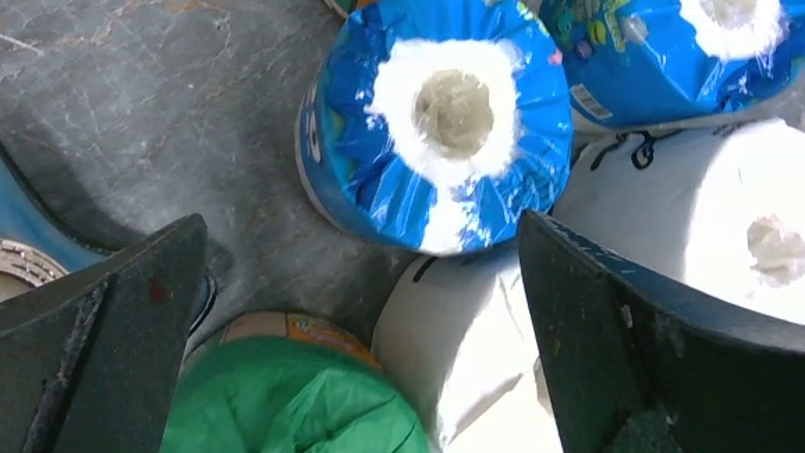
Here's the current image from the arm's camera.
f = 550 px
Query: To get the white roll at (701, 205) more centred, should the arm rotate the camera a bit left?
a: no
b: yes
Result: a
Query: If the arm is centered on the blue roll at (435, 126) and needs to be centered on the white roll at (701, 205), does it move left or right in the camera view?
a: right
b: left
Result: a
